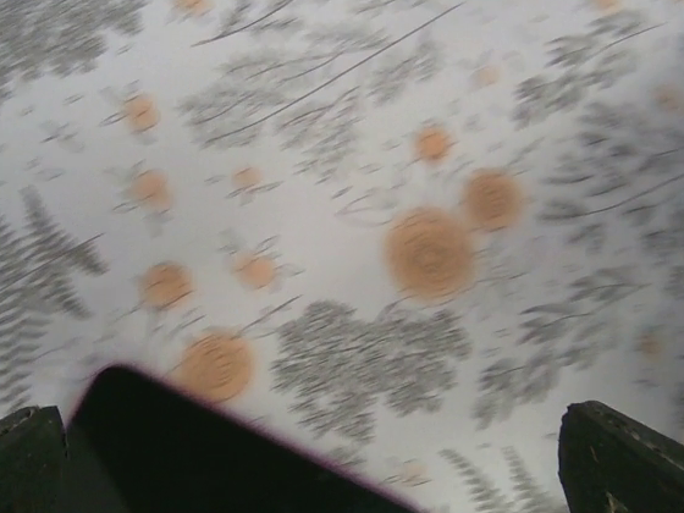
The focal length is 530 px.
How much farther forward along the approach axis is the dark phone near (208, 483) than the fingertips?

About 7.0cm.

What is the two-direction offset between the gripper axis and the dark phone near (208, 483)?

3.7cm left, then 9.4cm down.

